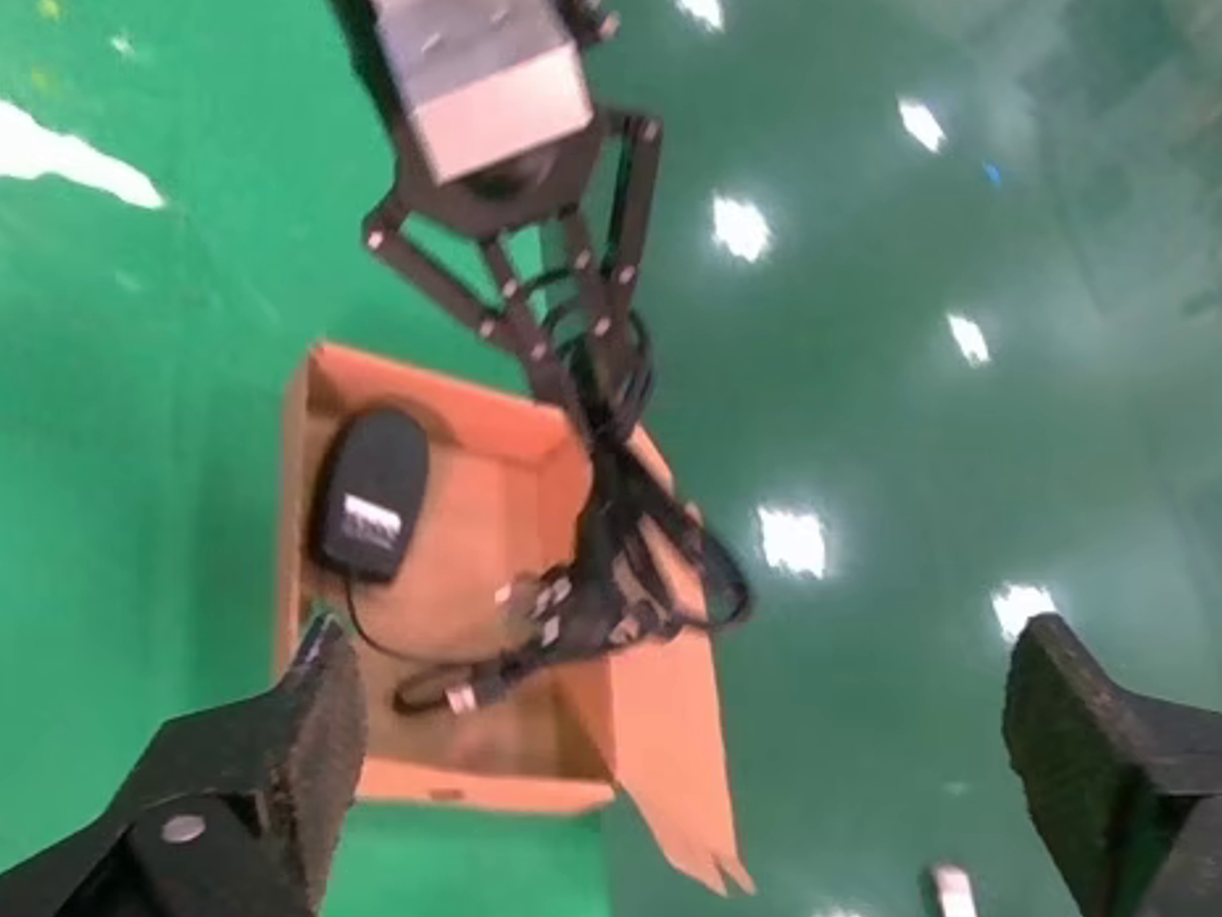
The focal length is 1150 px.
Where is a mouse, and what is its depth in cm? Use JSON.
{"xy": [372, 496], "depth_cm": 64.7}
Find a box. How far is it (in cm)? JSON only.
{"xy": [496, 768], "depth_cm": 66.9}
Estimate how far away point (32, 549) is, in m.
0.56
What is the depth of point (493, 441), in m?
0.75
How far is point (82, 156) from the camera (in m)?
0.67
